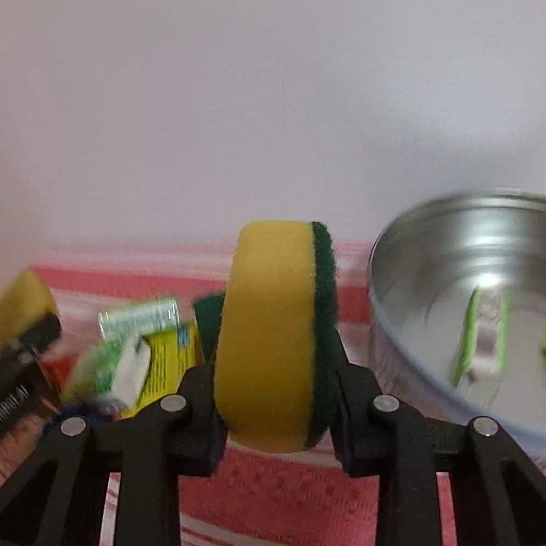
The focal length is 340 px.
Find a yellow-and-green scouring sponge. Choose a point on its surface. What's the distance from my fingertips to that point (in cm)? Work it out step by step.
Where the fingertips would meet: at (275, 344), depth ≈ 12.9 cm
Yellow-and-green scouring sponge: at (276, 353), depth ≈ 7.5 cm
Ahead = object depth - fingertip depth = 7.5 - 12.9 = -5.4 cm
Right of the fingertips ≈ 0.0 cm
Down from the fingertips ≈ -1.3 cm
Total distance = sqrt(ahead^2 + right^2 + down^2) = sqrt((-5.4)^2 + 0.0^2 + (-1.3)^2) = 5.6 cm
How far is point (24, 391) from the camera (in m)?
0.13
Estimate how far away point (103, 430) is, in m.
0.07
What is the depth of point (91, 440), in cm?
6.1
